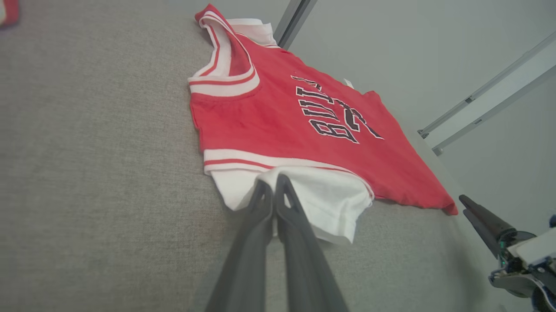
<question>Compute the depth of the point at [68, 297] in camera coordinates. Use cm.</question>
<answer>That's 9.1 cm.</answer>
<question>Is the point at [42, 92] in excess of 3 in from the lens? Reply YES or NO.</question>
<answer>YES</answer>
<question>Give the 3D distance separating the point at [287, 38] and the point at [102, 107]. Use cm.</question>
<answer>Roughly 64.3 cm.</answer>
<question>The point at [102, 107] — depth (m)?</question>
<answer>Depth: 0.142 m.</answer>
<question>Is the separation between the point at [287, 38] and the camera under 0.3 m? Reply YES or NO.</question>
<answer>NO</answer>
